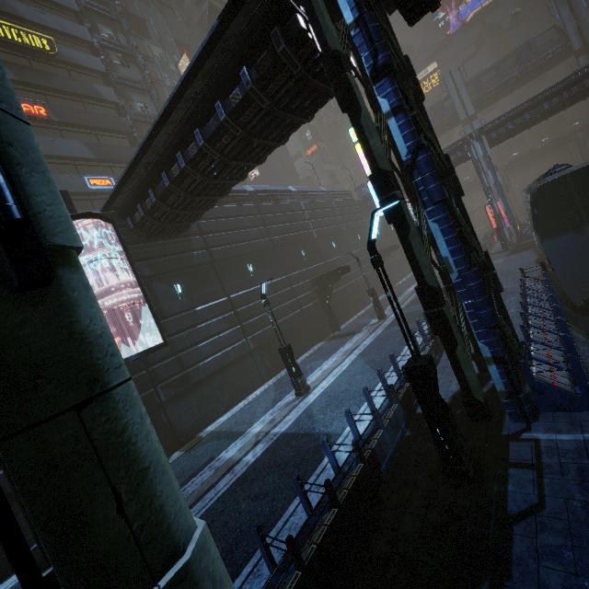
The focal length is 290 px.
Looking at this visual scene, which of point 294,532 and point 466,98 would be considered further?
point 466,98

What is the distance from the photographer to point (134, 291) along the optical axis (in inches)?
573

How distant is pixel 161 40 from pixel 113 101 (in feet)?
60.3

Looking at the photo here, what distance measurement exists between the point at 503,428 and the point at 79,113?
3424 centimetres

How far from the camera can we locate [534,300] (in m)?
11.8

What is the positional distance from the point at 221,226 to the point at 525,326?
55.2 feet

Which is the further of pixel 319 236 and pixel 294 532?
pixel 319 236

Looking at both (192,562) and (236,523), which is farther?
(236,523)

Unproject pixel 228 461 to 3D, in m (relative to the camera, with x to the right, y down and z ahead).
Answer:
(-2.38, 6.04, 10.64)

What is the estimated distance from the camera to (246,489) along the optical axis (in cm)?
862

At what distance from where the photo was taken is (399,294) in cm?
2953

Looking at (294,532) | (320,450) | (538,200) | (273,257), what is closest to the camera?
(294,532)

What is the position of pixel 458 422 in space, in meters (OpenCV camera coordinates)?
(4.25, 3.32, 7.62)

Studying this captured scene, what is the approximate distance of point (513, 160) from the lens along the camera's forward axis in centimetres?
6594

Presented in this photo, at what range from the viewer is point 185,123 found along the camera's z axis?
33.4 feet

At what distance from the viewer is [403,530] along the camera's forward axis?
5.41 metres

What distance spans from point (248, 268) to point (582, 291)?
55.8 feet

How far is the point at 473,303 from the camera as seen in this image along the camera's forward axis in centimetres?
661

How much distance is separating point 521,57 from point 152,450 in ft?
211

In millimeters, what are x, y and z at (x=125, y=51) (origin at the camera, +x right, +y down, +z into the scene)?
(-17866, -25753, 31156)

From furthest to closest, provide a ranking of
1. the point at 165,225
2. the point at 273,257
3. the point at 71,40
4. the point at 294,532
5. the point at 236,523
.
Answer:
the point at 71,40 > the point at 273,257 > the point at 165,225 > the point at 236,523 > the point at 294,532

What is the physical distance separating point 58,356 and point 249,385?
17.0m

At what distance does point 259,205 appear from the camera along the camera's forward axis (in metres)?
23.0
